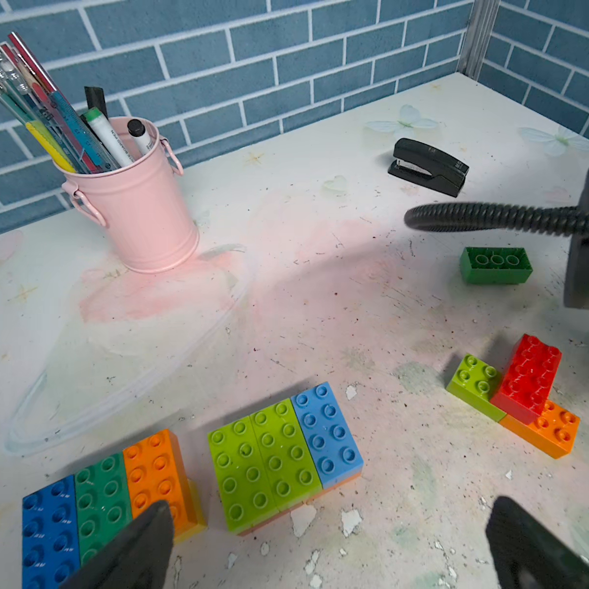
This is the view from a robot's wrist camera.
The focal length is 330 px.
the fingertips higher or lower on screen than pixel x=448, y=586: Higher.
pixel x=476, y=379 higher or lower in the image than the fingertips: Higher.
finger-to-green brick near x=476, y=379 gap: 223 millimetres.
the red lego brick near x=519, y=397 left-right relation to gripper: Right.
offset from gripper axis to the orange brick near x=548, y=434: Right 169 millimetres, then down 104 millimetres.
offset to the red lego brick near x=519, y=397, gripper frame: Right 144 millimetres, then down 78 millimetres, then forward 135 millimetres.
